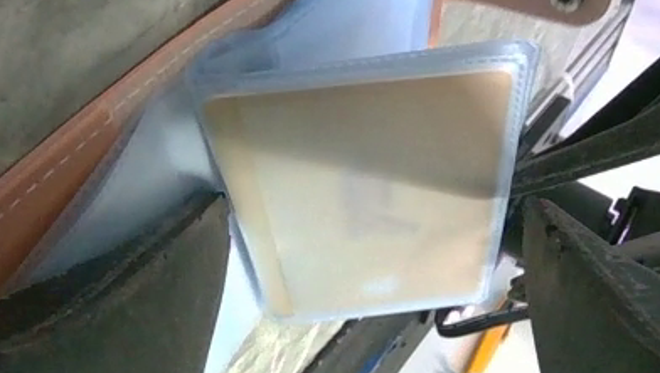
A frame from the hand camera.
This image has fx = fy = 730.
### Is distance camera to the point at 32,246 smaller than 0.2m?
Yes

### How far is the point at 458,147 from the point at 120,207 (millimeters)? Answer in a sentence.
The real-world distance between the point at 458,147 and the point at 120,207 is approximately 61mm.

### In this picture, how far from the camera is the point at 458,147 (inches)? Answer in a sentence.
Looking through the camera, the point at 458,147 is about 5.3in away.

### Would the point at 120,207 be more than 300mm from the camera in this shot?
No

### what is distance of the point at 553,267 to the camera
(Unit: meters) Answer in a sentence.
From the viewpoint of this photo, the point at 553,267 is 0.117m away.

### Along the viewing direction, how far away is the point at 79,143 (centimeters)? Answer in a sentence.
The camera is separated from the point at 79,143 by 11.4cm.

